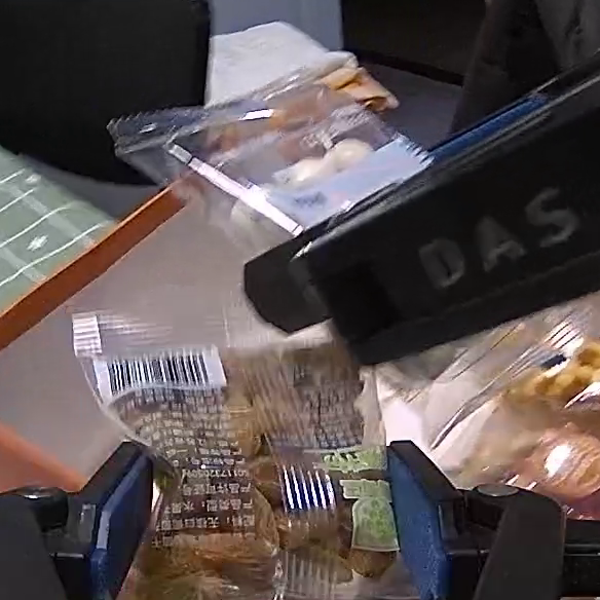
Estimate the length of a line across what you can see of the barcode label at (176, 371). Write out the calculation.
Actual size: about 2.6 cm
Endpoints: (95, 380), (222, 366)
Apparent size = sqrt((222 - 95)^2 + (380 - 366)^2) = 128 px
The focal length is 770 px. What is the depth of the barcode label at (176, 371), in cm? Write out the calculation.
Depth = focal length * actual size / apparent size = 770 * 2.6 / 128 = 15.6 cm
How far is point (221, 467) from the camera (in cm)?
14.0
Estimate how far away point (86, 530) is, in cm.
10.5
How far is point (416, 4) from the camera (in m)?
3.154
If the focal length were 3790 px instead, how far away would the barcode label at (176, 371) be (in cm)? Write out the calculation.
Depth = focal length * actual size / apparent size = 3790 * 2.6 / 128 = 77.0 cm
